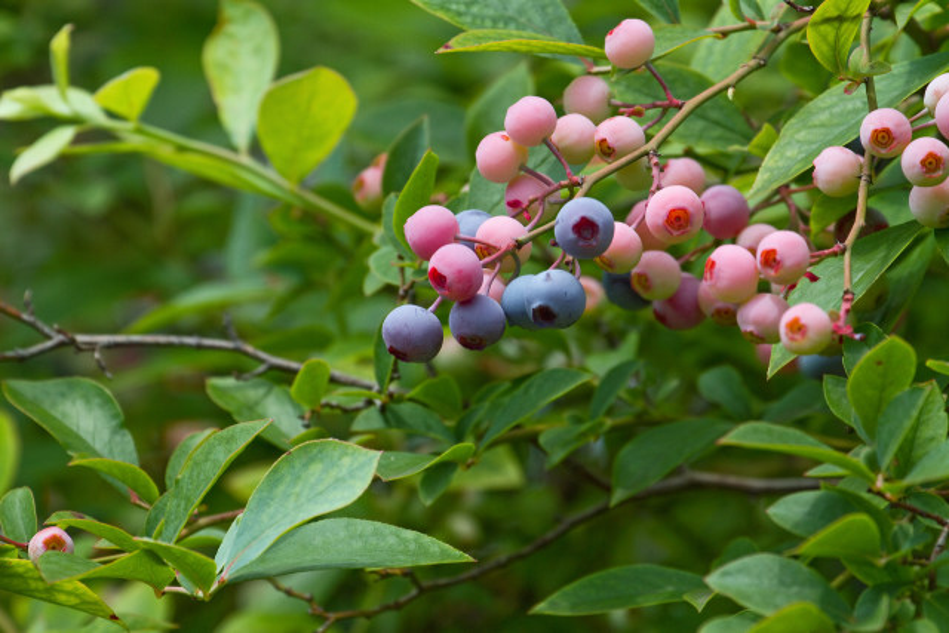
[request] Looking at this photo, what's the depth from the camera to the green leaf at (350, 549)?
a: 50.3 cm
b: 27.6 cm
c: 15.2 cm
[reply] b: 27.6 cm
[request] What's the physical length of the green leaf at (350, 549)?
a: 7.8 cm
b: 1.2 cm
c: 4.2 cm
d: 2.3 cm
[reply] c: 4.2 cm
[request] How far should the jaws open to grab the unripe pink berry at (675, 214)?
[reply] 1.0 cm
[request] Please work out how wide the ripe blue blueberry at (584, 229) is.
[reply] 1.1 cm
